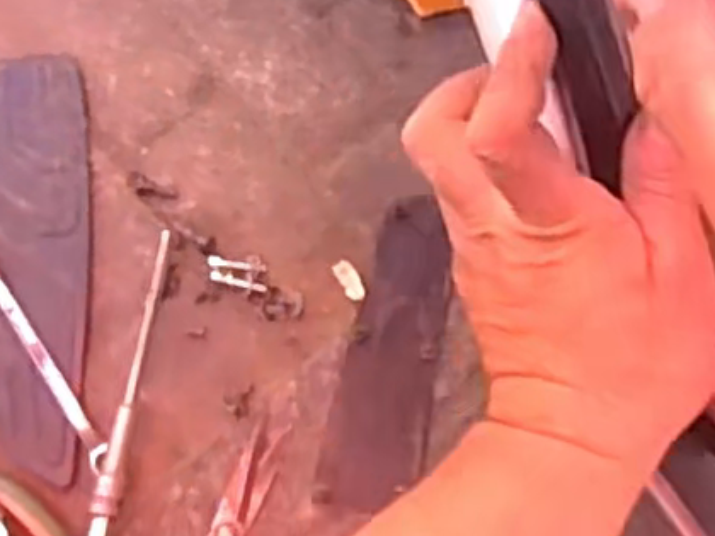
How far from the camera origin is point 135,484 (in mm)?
766

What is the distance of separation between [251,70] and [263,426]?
282 millimetres

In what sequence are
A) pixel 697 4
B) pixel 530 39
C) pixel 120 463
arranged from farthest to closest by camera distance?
pixel 120 463
pixel 530 39
pixel 697 4

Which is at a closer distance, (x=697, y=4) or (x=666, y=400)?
(x=697, y=4)

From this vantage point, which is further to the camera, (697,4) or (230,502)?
(230,502)

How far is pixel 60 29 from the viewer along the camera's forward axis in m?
0.852

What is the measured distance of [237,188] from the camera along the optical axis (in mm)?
838

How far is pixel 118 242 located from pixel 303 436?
0.650 feet

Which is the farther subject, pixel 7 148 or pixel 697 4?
pixel 7 148

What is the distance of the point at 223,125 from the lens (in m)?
0.852

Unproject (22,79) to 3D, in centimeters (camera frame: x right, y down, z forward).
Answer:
(-26.3, -14.8, 82.3)

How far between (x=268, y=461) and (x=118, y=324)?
5.77 inches

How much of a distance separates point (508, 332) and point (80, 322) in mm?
456

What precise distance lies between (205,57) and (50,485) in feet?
1.153

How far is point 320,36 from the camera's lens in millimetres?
879

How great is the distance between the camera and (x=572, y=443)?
0.383 metres

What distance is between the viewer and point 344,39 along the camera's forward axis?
880 millimetres

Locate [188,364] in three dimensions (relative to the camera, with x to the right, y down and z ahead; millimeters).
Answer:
(-123, 70, 791)

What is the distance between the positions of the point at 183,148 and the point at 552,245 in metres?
0.509

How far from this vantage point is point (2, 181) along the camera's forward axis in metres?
0.799

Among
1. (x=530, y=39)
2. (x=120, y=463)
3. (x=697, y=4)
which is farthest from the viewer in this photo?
(x=120, y=463)

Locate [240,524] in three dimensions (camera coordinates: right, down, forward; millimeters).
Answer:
(-82, 175, 765)

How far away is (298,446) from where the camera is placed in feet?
2.582
